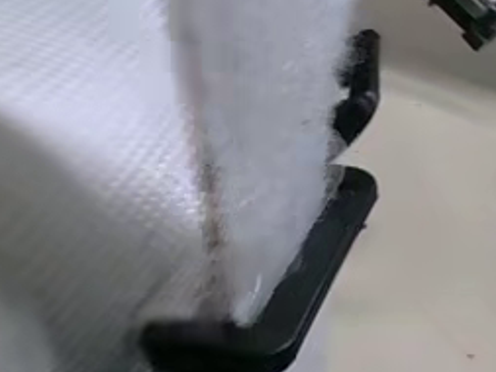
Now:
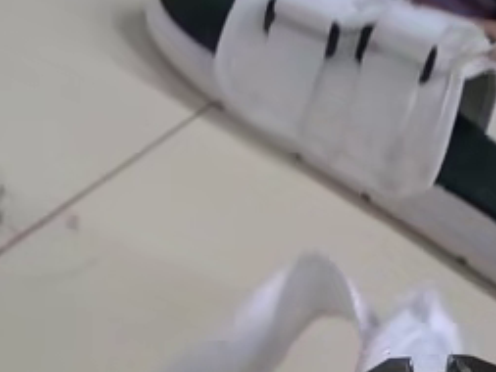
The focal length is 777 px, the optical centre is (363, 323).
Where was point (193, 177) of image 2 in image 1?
out of view
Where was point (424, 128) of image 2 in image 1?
out of view
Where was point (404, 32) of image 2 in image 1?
out of view
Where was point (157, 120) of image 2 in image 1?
out of view
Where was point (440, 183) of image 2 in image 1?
out of view
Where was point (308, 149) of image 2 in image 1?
out of view
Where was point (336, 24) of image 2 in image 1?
out of view
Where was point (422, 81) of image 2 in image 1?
out of view
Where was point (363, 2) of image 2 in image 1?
out of view
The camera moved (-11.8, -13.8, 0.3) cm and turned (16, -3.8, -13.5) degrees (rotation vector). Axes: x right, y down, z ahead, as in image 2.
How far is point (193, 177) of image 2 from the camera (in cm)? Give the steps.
In image 1: out of view, so can't triangulate
Depth ≈ 29.4 cm
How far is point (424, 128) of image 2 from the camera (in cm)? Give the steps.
In image 1: out of view, so can't triangulate
Depth ≈ 32.2 cm
